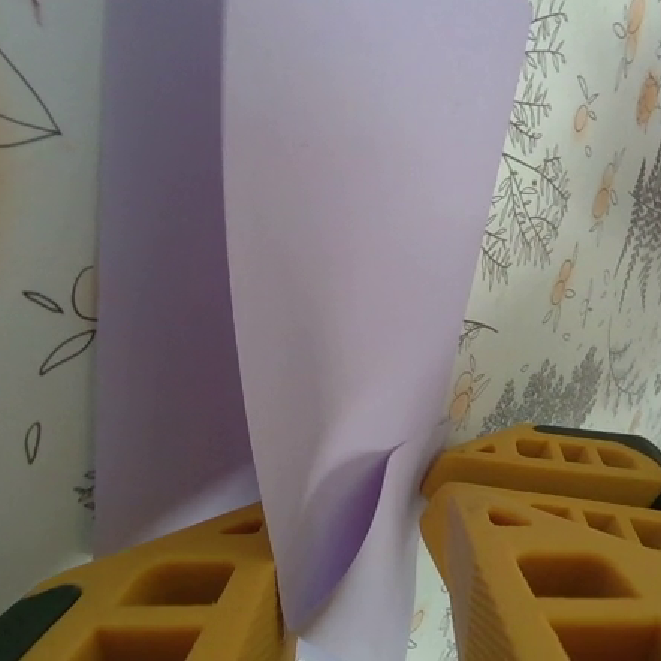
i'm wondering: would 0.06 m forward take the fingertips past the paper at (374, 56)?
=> yep
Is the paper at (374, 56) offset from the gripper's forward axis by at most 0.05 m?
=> nope
